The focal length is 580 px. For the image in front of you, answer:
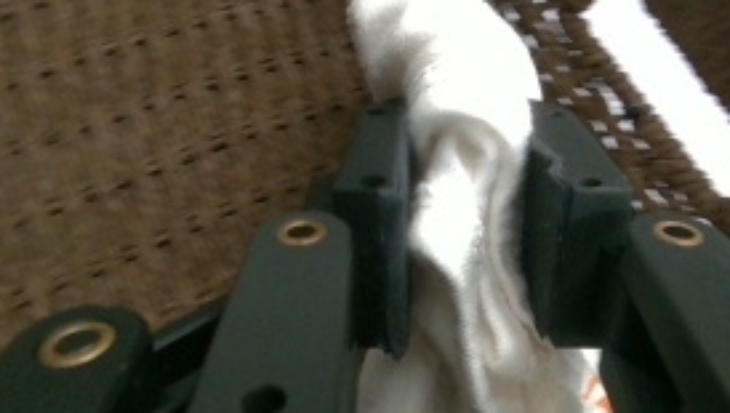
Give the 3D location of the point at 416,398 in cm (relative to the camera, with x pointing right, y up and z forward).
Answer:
(1.0, -3.5, 10.4)

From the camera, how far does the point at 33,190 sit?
0.202m

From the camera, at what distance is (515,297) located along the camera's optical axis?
3.83 inches

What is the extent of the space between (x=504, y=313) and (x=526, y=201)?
0.76 inches

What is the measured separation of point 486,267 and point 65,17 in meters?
0.205

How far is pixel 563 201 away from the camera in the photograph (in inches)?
3.24

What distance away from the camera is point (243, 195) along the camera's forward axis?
0.212m

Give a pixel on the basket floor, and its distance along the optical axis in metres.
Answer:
(81, 163), 0.207 metres

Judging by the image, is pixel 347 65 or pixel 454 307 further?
pixel 347 65

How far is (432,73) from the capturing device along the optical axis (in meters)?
0.104

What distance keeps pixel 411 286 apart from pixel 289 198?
0.417 feet

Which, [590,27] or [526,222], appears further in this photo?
[590,27]

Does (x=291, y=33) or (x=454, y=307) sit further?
(x=291, y=33)

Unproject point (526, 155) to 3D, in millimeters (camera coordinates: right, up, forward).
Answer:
(28, 9, 97)

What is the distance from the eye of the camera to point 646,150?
7.28 inches

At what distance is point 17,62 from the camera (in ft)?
0.717

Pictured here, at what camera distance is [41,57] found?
0.221 m

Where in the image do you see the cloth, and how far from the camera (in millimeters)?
[459, 182], 97 millimeters

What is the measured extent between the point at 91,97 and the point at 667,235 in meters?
0.204
